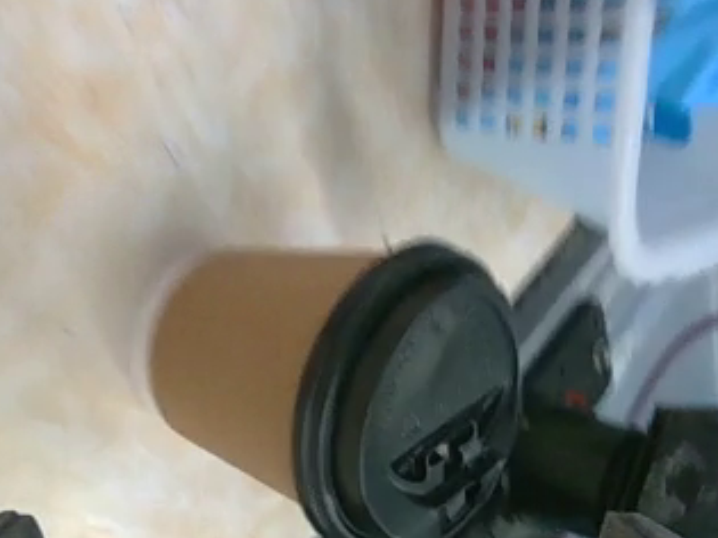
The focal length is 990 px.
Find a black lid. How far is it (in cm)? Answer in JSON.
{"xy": [411, 384], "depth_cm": 25.9}
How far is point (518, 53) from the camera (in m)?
0.357
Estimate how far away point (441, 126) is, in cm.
40.4
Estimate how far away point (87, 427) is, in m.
0.313
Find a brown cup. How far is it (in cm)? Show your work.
Pixel: (249, 304)
Edge pixels: (210, 452), (282, 252)
Size in pixels = sqrt((282 - 210)^2 + (452 - 252)^2) = 213 px
True size: about 6.3 cm
Distance = focal length * true size / size in pixels = 990 * 6.3 / 213 = 29.3 cm
